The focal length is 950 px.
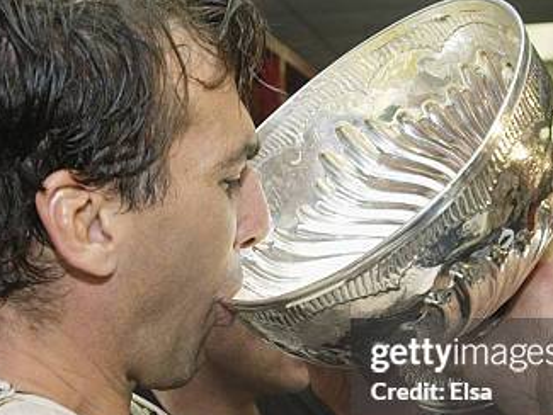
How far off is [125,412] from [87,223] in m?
0.12

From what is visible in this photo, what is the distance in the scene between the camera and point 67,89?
0.48m

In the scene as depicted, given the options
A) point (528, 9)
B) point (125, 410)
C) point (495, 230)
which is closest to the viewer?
point (495, 230)

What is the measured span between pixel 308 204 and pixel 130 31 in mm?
215

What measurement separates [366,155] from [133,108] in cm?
22

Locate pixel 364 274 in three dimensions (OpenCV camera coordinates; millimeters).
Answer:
(43, 33, 458)

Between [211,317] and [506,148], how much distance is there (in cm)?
21

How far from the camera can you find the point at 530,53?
0.49m

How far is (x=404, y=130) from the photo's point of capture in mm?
658

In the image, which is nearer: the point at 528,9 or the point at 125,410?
the point at 125,410

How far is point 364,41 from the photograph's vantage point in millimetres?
655

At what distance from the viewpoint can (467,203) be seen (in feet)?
1.48

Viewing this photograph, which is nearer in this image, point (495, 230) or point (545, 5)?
point (495, 230)

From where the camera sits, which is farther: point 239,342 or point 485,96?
point 239,342

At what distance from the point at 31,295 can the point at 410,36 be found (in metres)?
0.30

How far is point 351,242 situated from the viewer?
62 cm

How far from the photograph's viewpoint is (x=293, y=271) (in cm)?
61

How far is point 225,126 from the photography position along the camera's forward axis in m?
0.53

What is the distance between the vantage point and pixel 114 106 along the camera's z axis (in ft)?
1.59

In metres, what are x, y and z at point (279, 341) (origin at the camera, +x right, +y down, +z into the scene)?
(0.00, 0.08, 0.54)

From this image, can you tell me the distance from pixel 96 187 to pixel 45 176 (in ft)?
0.09

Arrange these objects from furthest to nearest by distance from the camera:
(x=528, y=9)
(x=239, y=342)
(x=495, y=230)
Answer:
(x=528, y=9)
(x=239, y=342)
(x=495, y=230)

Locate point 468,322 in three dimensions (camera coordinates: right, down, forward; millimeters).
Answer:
(102, 61, 501)
